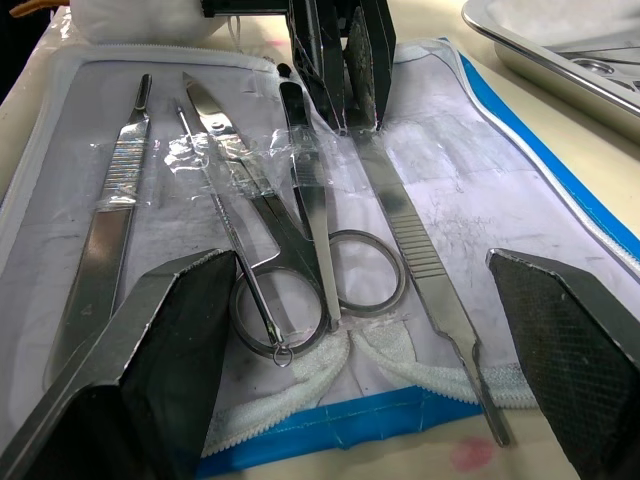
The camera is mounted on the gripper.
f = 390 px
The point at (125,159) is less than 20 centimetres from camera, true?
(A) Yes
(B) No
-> (A)
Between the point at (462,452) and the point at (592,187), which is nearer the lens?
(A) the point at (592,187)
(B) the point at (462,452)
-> (B)
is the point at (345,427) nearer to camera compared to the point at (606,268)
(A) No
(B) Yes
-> (B)
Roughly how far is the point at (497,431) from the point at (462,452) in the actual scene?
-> 0.9 centimetres
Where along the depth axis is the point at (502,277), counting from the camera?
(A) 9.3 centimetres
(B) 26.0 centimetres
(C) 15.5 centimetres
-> (A)
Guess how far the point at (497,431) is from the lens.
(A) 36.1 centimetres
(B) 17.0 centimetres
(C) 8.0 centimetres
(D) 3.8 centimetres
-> (C)
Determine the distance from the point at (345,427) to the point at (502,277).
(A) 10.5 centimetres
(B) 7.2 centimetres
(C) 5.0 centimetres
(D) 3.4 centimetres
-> (C)
